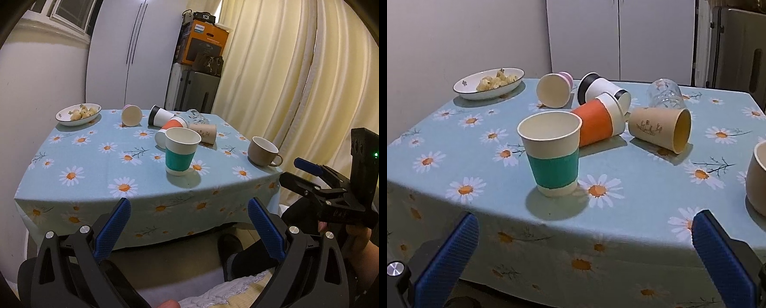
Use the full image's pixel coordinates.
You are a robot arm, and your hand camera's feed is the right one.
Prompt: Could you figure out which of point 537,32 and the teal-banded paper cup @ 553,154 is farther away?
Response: Looks like point 537,32.

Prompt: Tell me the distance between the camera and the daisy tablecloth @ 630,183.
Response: Maybe 35.0cm.

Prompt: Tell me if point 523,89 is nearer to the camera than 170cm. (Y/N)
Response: Y.

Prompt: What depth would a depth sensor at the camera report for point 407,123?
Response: I'd estimate 80.2cm.

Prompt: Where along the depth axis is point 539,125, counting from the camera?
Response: 33.3cm or so.

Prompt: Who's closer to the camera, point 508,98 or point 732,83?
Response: Point 508,98 is closest.

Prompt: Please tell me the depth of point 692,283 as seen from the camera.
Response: It's about 28.3cm away.

